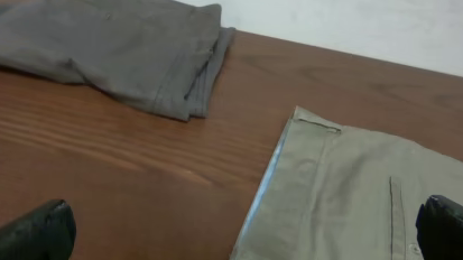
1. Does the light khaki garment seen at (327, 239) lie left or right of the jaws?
Right, judging by the image.
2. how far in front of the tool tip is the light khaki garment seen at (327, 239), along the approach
137 mm along the approach axis.
